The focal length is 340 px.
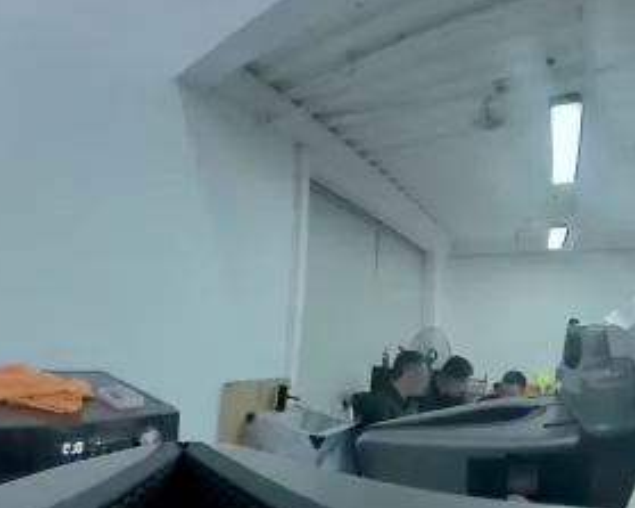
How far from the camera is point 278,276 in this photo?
2.299m

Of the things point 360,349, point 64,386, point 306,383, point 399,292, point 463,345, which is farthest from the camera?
point 463,345

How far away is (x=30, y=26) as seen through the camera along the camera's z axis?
100.8cm

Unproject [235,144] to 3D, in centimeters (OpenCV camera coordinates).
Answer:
(-47.1, -67.9, 204.4)

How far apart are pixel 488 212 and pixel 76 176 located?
15.615 ft

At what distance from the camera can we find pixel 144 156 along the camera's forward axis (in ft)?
4.879

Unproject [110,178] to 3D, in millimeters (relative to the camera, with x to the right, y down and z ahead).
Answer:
(-896, -358, 1325)

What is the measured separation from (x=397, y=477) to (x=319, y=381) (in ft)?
9.715

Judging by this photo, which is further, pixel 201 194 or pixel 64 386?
pixel 201 194

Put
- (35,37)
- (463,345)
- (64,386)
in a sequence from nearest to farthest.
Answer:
(64,386)
(35,37)
(463,345)

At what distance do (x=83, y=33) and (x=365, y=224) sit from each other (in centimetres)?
314.9

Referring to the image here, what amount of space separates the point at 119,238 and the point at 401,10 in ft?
5.976

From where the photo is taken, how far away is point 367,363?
3737mm

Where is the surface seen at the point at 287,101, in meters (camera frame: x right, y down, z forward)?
(-0.164, -1.090, 2.413)

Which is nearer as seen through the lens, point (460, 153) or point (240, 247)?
point (240, 247)

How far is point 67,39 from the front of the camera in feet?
3.802

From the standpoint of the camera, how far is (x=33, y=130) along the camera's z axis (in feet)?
3.376

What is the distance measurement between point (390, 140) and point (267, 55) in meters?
1.412

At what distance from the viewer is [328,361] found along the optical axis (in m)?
3.054

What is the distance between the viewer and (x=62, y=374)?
0.843 metres

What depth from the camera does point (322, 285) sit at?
3008mm

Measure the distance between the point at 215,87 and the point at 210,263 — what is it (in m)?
1.066

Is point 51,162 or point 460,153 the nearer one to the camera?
point 51,162
